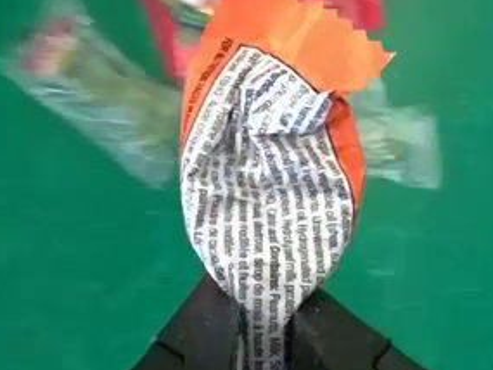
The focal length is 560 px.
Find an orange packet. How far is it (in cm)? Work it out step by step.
Position in the image: (282, 57)
Edge pixels: (182, 201), (350, 237)
Size in the image = √((350 - 182)² + (237 - 201)²) = 172 px
True size ≈ 2.8 cm
Distance from the camera = focal length × true size / size in the image = 560 × 2.8 / 172 = 9.1 cm
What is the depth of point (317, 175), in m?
0.091
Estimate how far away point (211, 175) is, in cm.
9.2
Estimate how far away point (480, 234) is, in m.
0.226
